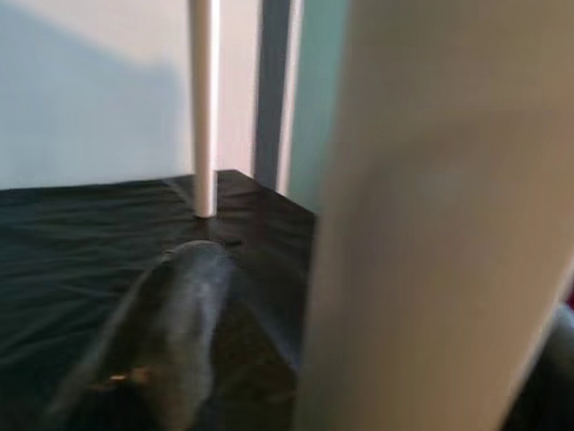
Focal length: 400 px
Input: Please report the distance between the lens and the point at (x=196, y=256). In millimetres, please. A rough figure will do.
Output: 79
Input: What is the distance between the camera and the point at (x=174, y=278), in millimetres? A rough figure will do.
Output: 73
Input: Let me know the depth of the point at (x=188, y=330). In millimetres, please. A rough figure will do.
Output: 65
Input: Report the depth value at the point at (x=480, y=49). In millimetres, please. A rough figure will do.
Output: 54
Input: At what distance from the camera does the point at (x=449, y=18) appear, in millimetres? A rough figure will do.
Output: 52
